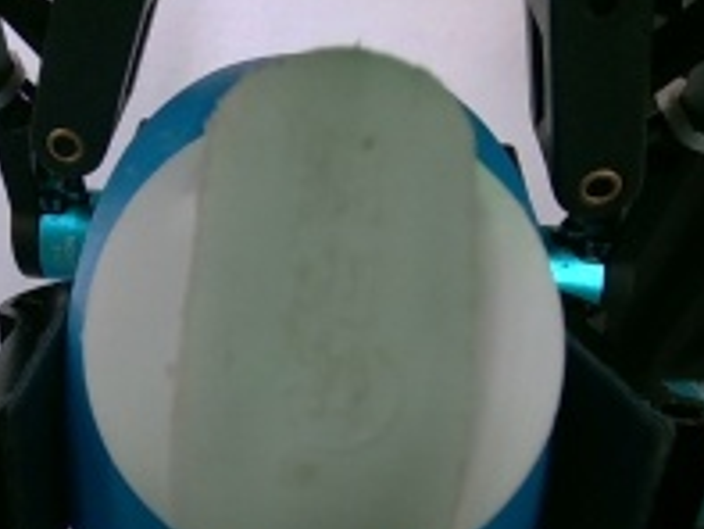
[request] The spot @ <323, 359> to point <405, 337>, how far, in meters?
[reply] 0.007 metres.
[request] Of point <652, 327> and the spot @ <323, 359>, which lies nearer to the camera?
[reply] The spot @ <323, 359>.
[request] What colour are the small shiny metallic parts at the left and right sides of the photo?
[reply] They are bright turquoise blue.
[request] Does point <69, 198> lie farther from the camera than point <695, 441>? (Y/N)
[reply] Y.
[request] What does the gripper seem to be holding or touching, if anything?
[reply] A rounded object with a pale face
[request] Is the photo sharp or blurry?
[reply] The photo is rather blurry and soft, with little fine detail.
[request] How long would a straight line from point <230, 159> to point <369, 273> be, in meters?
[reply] 0.016 metres.
